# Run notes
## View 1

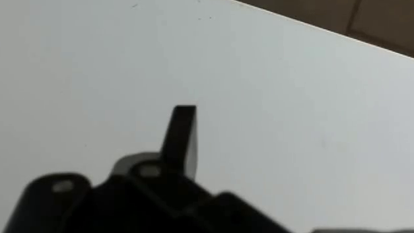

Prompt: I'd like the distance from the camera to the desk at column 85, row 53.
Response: Around 41.5 centimetres

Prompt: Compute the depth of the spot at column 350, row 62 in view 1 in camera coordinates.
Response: Around 43.9 centimetres

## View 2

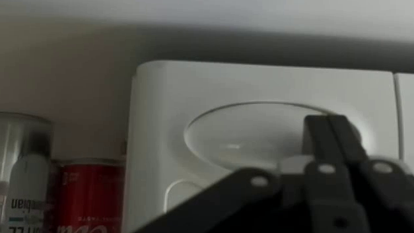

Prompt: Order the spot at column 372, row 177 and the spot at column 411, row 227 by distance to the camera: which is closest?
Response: The spot at column 411, row 227

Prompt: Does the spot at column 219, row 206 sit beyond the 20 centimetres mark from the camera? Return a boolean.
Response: False

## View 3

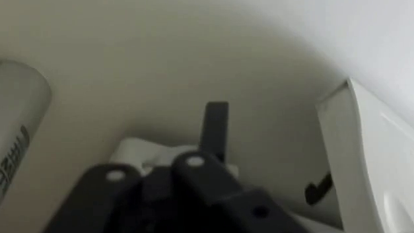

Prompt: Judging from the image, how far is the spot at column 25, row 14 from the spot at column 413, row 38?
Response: Around 27.4 centimetres

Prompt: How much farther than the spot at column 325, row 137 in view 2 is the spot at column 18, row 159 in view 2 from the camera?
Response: Around 19.1 centimetres

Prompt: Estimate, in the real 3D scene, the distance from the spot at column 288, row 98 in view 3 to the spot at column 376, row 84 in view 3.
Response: Around 6.8 centimetres

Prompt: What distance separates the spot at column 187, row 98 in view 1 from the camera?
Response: Around 43.3 centimetres

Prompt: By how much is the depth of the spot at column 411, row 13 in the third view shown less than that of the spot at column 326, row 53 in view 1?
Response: 11.4 centimetres

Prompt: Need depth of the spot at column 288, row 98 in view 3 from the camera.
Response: Around 37.9 centimetres

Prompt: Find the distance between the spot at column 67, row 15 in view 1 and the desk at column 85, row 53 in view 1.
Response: Around 3.5 centimetres

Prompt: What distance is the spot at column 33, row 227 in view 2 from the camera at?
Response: Around 33.5 centimetres

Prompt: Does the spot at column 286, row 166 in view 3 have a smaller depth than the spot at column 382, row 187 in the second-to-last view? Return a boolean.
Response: False

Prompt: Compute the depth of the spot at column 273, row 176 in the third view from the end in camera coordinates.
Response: Around 45.8 centimetres

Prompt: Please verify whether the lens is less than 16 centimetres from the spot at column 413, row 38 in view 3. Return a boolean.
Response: False

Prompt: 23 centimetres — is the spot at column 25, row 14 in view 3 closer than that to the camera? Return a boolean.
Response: False

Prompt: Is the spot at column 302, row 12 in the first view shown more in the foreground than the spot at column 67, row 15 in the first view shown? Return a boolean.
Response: False

